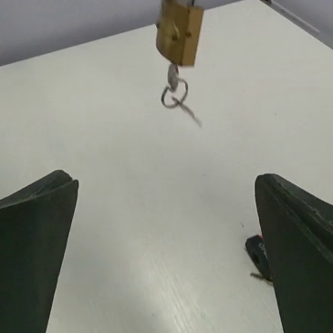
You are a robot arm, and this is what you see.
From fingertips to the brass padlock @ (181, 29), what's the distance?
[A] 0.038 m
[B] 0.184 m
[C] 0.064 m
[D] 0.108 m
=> [C]
